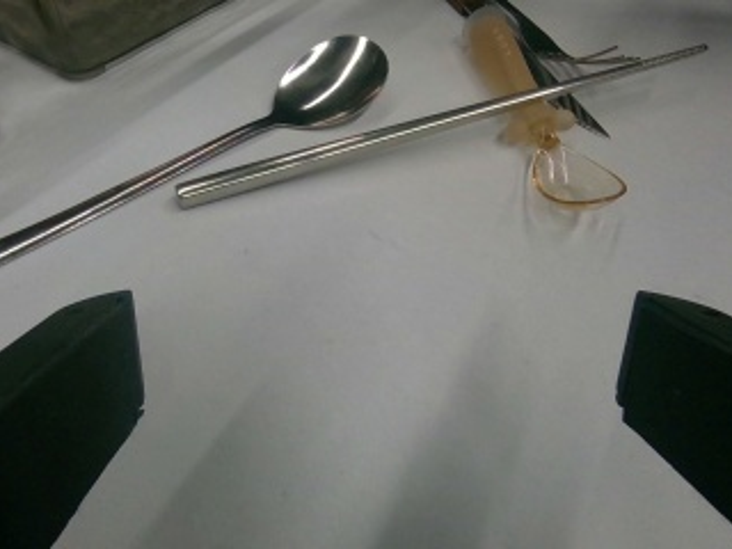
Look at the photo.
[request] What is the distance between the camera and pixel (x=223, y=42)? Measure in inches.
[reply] 8.6 in
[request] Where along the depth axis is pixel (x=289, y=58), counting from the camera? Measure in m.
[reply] 0.220 m
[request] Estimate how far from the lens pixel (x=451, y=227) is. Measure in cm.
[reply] 17.5 cm
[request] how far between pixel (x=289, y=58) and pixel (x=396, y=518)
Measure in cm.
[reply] 19.0 cm
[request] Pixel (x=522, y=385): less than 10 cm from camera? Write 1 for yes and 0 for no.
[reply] 0
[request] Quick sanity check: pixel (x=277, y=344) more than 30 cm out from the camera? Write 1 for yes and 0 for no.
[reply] 0
